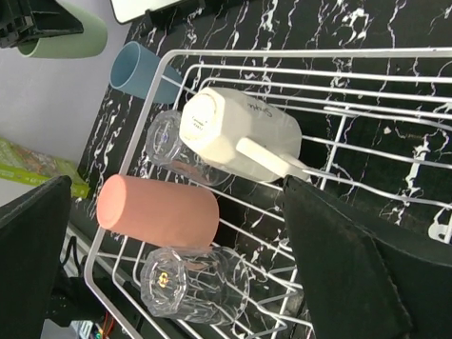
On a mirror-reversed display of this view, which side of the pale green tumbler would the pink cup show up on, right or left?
left
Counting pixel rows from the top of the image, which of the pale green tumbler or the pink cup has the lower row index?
the pale green tumbler
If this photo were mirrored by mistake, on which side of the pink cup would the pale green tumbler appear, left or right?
right
